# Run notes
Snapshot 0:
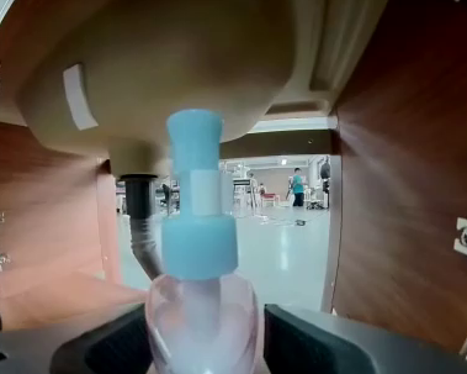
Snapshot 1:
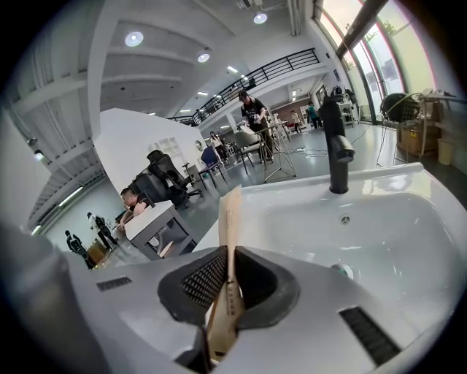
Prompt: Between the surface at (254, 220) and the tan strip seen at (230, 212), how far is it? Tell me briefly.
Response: The distance is about 0.148 metres.

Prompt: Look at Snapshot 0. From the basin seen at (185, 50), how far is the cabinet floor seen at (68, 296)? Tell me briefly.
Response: ~0.388 metres

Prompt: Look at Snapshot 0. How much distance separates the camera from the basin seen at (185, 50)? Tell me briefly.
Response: It's about 0.118 metres away.

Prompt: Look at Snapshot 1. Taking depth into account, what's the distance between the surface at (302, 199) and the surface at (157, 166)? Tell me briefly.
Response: Straight line: 2.021 metres.

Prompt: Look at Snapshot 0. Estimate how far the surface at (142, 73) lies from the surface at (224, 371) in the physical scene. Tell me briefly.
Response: It comes to 0.187 metres.

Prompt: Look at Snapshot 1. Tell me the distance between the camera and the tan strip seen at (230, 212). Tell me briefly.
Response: Maybe 0.124 metres.

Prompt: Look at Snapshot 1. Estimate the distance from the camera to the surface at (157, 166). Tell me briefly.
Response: About 1.606 metres.

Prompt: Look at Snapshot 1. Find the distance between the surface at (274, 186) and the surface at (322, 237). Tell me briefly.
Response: Around 0.180 metres.

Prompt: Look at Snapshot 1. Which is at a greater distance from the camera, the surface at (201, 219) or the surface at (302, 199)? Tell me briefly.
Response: Probably the surface at (201, 219).

